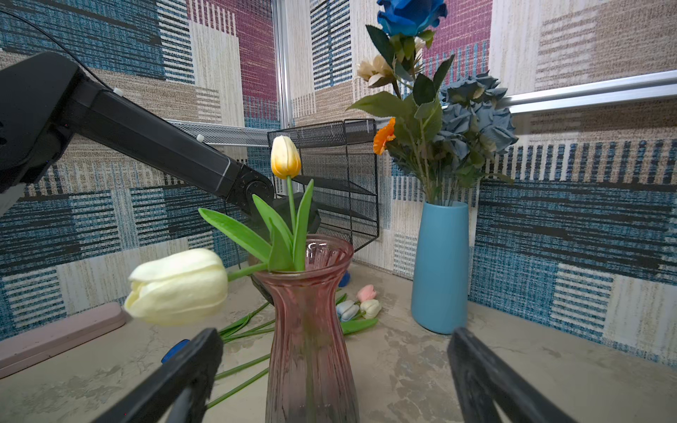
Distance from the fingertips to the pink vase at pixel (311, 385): 15.4 cm.
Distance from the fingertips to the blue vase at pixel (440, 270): 36.3 cm.
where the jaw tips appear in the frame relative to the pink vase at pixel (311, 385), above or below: Above.
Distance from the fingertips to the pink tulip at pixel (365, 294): 43.1 cm.
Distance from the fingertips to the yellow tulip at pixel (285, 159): 19.9 cm.
